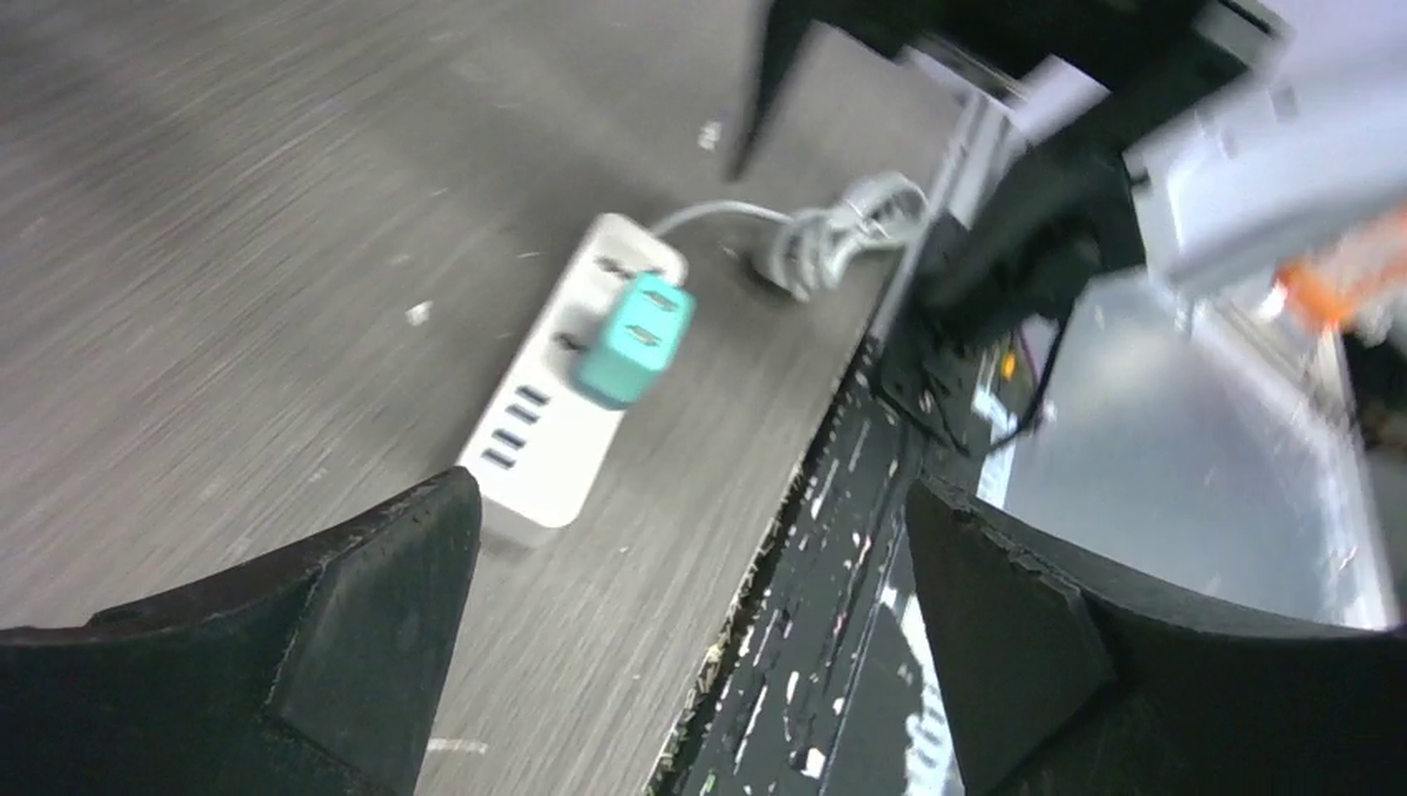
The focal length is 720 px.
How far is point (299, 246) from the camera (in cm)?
29.8
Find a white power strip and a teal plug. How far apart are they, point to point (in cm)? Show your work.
White power strip: at (540, 443), depth ~ 28.3 cm
Teal plug: at (628, 357), depth ~ 26.6 cm
Gap across the image ~ 4.9 cm
Depth gap = 28.3 - 26.6 = 1.7 cm
Distance = sqrt(gap across the image**2 + depth gap**2) = sqrt(4.9**2 + 1.7**2) = 5.2 cm
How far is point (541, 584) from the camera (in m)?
0.29
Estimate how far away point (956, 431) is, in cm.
44.9
